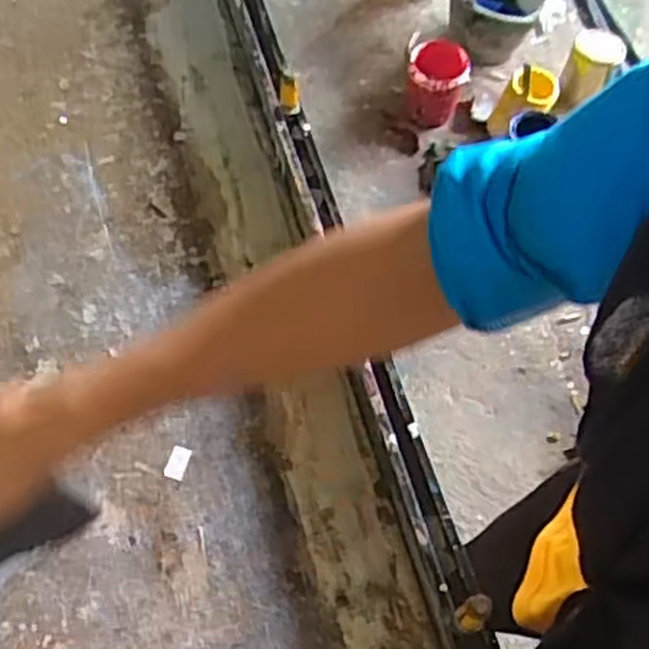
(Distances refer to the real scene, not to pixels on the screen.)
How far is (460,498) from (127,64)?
0.930m

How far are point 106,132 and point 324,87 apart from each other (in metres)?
1.281

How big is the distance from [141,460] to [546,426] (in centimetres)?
107.0

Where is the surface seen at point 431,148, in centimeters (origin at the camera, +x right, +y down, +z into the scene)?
(23.9, -38.6, 187.5)

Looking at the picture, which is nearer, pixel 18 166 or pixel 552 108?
pixel 18 166

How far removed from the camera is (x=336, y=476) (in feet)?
1.757

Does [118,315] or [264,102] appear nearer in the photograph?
[118,315]

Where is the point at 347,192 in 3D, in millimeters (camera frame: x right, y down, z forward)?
(48, -277, 1779)

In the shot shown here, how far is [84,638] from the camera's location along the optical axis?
46.4 cm

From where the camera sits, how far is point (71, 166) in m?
0.666

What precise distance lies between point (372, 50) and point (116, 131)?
150.7 centimetres

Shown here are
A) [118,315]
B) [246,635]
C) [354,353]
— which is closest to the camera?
[354,353]

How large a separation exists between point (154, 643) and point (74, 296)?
0.263 meters

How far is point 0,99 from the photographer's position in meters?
0.703

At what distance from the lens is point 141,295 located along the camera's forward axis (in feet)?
1.982

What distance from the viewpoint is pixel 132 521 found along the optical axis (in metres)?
0.505

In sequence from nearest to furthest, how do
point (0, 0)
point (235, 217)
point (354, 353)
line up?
point (354, 353)
point (235, 217)
point (0, 0)

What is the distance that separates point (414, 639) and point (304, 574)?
3.10 inches

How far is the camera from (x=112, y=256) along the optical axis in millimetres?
622

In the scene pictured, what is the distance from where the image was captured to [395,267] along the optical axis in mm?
393

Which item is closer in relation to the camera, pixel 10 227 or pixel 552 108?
pixel 10 227

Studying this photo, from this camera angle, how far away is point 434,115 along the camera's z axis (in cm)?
191.0

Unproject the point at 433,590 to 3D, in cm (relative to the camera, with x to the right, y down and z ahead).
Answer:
(6.5, 15.9, 47.1)
